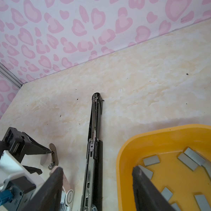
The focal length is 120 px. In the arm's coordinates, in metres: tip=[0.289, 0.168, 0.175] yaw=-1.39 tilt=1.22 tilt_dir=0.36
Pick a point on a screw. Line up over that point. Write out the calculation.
Screw: at (54, 155)
Spot straight below the gripper: (137, 194)
Gap right in the picture ≈ -0.200 m
Gap up in the picture ≈ 0.094 m
Picture right, in the arm's axes = (cos(yaw), sin(yaw)) = (cos(-1.39), sin(-1.39)) = (0.180, -0.984)
Picture up, in the arm's axes = (-sin(yaw), cos(yaw)) = (0.984, 0.180)
Move = gap right × picture right + gap up × picture up = -0.200 × (0.180, -0.984) + 0.094 × (0.984, 0.180) = (0.056, 0.214) m
Goal = tip + move = (0.289, 0.168) + (0.056, 0.214) = (0.345, 0.382) m
Distance to move = √(0.056² + 0.214²) = 0.221 m
Lined up before moving (within 0.02 m)? 0.221 ≥ 0.02, so no
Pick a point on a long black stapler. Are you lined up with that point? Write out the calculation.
Long black stapler: at (94, 146)
Spot straight below the gripper: (137, 194)
Gap right in the picture ≈ -0.069 m
Gap up in the picture ≈ 0.086 m
Picture right, in the arm's axes = (cos(yaw), sin(yaw)) = (cos(-1.39), sin(-1.39)) = (0.180, -0.984)
Picture up, in the arm's axes = (-sin(yaw), cos(yaw)) = (0.984, 0.180)
Move = gap right × picture right + gap up × picture up = -0.069 × (0.180, -0.984) + 0.086 × (0.984, 0.180) = (0.072, 0.083) m
Goal = tip + move = (0.289, 0.168) + (0.072, 0.083) = (0.361, 0.251) m
Distance to move = √(0.072² + 0.083²) = 0.110 m
Lined up (within 0.02 m)? 0.110 ≥ 0.02, so no
